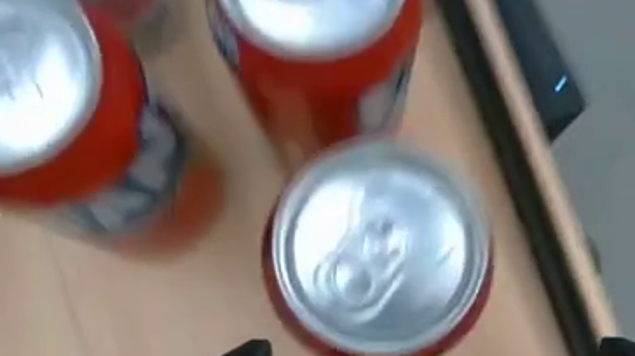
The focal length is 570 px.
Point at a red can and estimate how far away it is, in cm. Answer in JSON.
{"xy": [313, 4], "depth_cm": 15.7}
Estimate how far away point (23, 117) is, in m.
0.146
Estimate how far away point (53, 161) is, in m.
0.150
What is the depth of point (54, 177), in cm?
15.4
